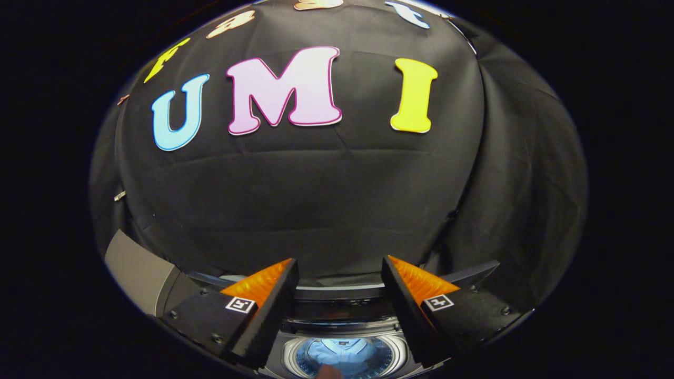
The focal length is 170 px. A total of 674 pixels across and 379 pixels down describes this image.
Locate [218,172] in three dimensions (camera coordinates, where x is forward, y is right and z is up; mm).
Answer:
(509, -448, 101)

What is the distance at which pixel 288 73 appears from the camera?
0.367 m

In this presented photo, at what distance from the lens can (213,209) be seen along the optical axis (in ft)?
1.912

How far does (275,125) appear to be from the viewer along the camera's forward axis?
0.459 m

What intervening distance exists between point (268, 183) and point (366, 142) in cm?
36.5

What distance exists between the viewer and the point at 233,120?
425 mm

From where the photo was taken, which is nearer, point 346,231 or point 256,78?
point 256,78

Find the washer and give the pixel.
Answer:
(158, 279)

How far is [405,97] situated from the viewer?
440 mm

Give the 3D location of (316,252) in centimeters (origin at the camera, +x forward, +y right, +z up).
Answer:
(76.2, -11.3, -30.2)

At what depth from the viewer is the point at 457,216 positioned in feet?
2.291

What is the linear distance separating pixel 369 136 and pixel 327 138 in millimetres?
133

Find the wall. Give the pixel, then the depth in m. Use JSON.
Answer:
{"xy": [337, 200], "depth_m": 0.624}

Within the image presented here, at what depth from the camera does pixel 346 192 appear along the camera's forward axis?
0.612 metres

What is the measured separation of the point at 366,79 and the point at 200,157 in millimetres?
648

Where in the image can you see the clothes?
(342, 350)

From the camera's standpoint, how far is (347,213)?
661 mm

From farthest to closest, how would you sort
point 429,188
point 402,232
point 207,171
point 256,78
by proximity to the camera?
point 402,232, point 429,188, point 207,171, point 256,78

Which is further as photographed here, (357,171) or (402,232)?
(402,232)

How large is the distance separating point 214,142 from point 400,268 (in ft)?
2.131
